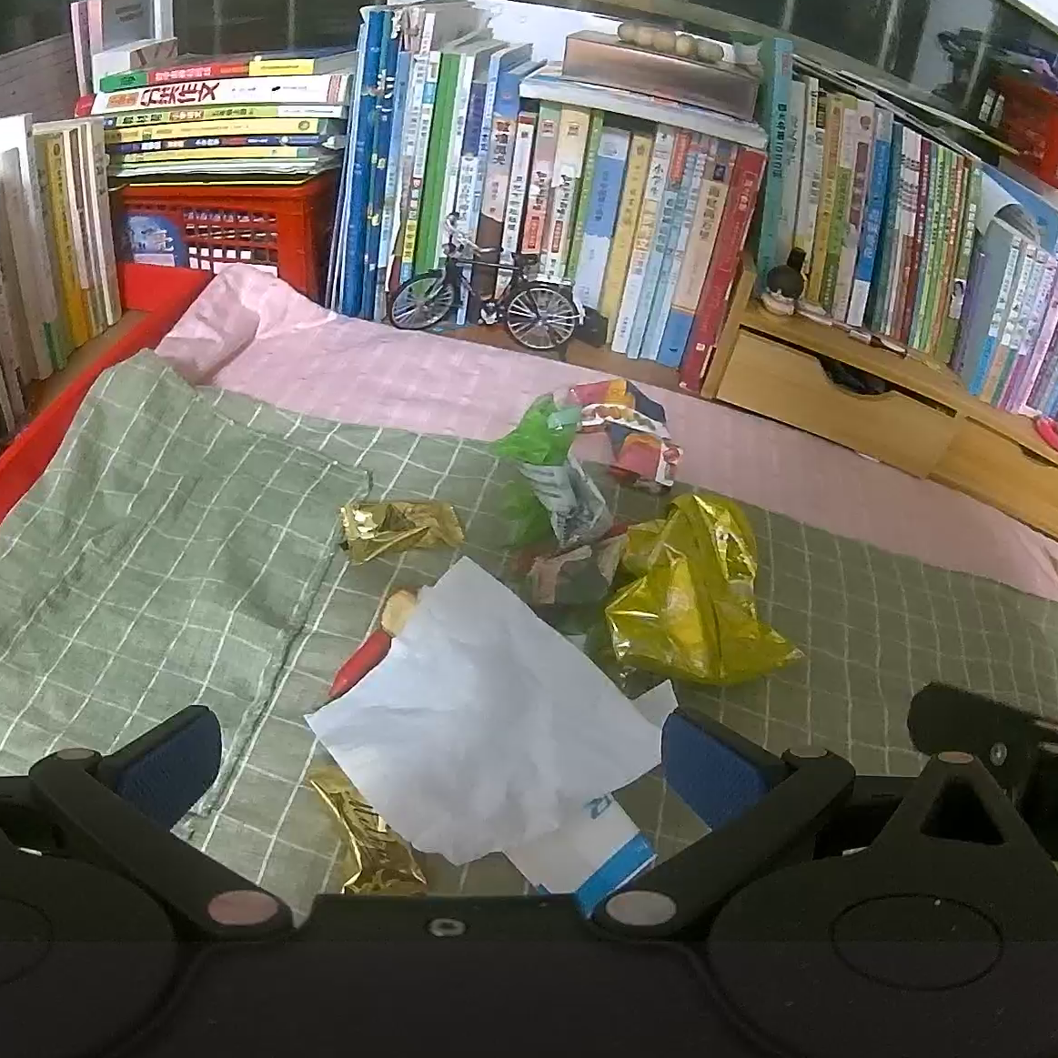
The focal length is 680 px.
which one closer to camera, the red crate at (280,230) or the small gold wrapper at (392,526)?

The small gold wrapper

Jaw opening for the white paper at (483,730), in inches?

4.6 inches

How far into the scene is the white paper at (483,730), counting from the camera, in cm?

30.5 centimeters

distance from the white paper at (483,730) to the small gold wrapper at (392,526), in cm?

15.9 centimeters

